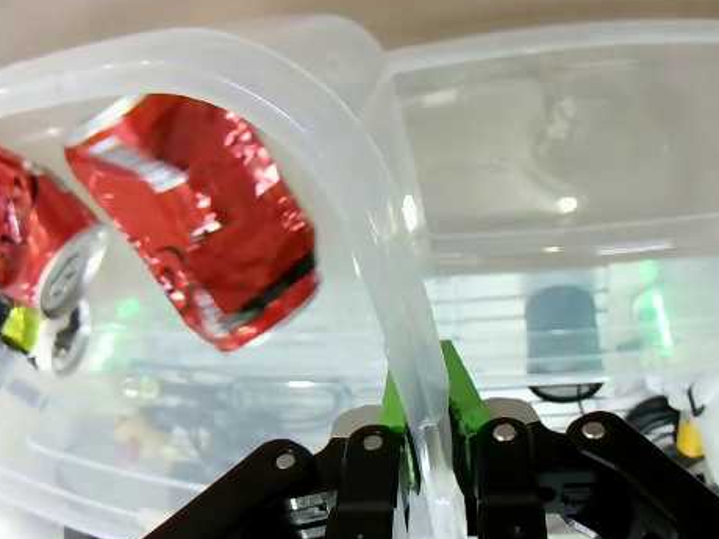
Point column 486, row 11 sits 30 cm from the camera.
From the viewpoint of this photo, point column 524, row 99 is 33 cm away.
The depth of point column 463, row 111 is 34 cm.
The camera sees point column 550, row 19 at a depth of 29 cm.
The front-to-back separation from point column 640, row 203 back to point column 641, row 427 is 32 cm.
